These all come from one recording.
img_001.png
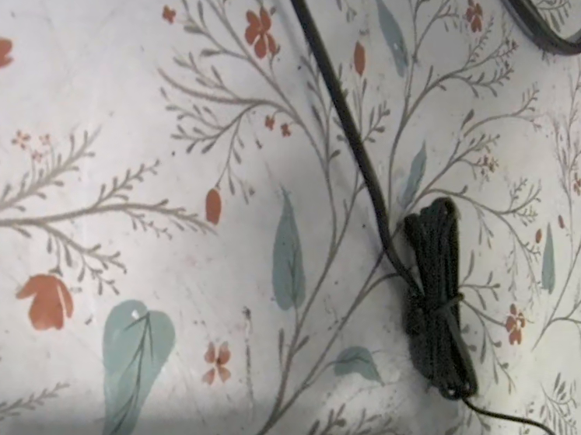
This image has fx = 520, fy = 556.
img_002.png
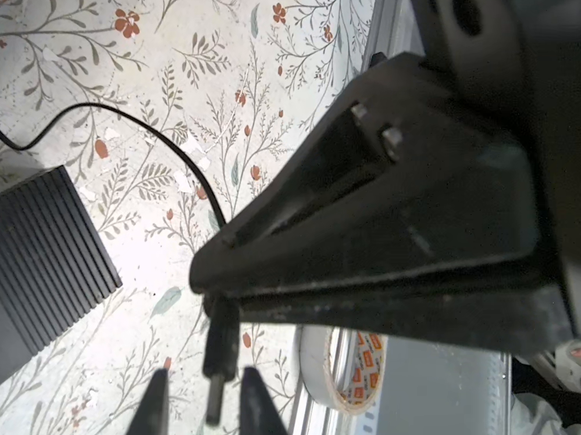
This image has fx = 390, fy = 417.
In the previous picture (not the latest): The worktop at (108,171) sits eleven centimetres from the camera.
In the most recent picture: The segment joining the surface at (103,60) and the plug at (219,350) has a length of nineteen centimetres.
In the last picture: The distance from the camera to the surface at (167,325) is twenty-five centimetres.
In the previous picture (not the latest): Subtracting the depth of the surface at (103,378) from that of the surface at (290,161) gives six centimetres.
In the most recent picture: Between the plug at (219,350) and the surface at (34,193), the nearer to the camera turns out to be the plug at (219,350).
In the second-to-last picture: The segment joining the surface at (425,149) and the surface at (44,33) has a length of fifteen centimetres.
